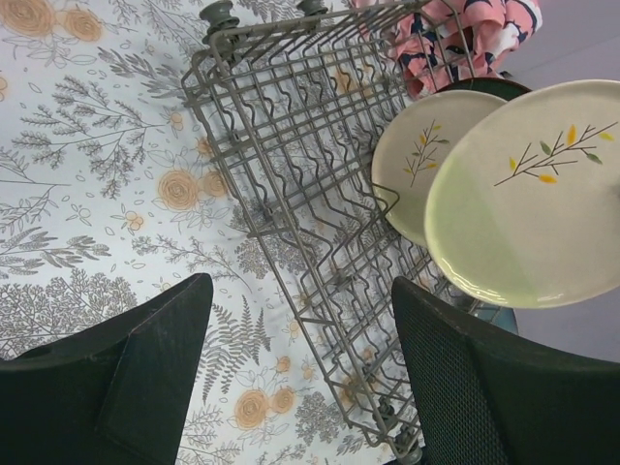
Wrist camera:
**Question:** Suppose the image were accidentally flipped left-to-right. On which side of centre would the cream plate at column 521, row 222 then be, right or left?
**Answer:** Left

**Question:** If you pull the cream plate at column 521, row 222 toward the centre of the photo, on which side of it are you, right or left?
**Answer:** Left

